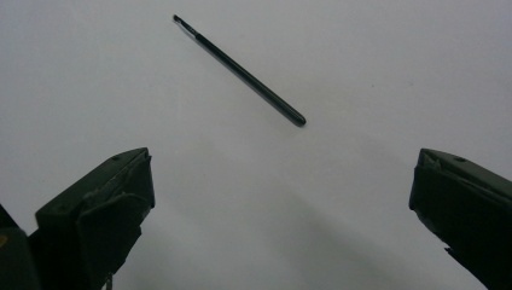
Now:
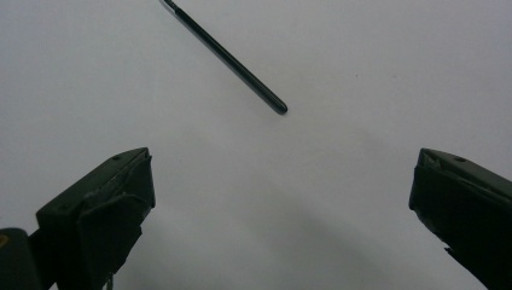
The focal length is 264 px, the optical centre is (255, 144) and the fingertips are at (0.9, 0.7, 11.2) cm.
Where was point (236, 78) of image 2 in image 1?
[254, 94]
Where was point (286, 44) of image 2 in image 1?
[301, 59]
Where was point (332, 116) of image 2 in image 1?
[350, 126]
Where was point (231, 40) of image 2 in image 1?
[248, 59]
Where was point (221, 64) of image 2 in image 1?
[240, 82]
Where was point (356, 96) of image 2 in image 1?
[373, 105]
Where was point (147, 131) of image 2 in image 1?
[172, 146]
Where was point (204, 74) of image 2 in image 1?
[224, 92]
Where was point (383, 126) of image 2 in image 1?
[401, 133]
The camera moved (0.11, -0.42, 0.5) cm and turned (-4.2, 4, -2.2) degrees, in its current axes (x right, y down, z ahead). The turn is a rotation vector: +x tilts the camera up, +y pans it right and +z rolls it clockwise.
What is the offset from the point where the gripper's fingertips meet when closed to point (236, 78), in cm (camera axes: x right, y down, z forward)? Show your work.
Same point in image 1: (254, 94)
Lens distortion: small
With the camera's turn undone = (254, 94) rotated by (4.2, -4, 2.2) degrees = (238, 73)
Disparity in y = 73 − 78 = -5 px, too small to triangulate
Depth by eye ≈ 17.6 cm
Right of the camera = (x − centre x) × depth ÷ focal length = (236 − 255) × 17.6 ÷ 264 = -1.3 cm
Down from the camera = (y − centre y) × depth ÷ focal length = (78 − 144) × 17.6 ÷ 264 = -4.4 cm
From the fingertips = (right, down, depth) − fingertips = (-1.3, -4.4, 17.6) − (0.9, 0.7, 11.2) = (-2.2, -5.1, 6.4) cm
Between the fingers? no
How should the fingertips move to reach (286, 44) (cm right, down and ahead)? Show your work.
Same point in image 1: (301, 59)
Lens distortion: small
With the camera's turn undone = (301, 59) rotated by (4.2, -4, 2.2) degrees = (287, 40)
Disparity in y = 40 − 44 = -4 px, too small to triangulate
Depth by eye ≈ 18.8 cm
Right of the camera = (x − centre x) × depth ÷ focal length = (286 − 255) × 18.8 ÷ 264 = 2.2 cm
Down from the camera = (y − centre y) × depth ÷ focal length = (44 − 144) × 18.8 ÷ 264 = -7.1 cm
From the fingertips = (right, down, depth) − fingertips = (2.2, -7.1, 18.8) − (0.9, 0.7, 11.2) = (1.3, -7.8, 7.6) cm
Between the fingers? no
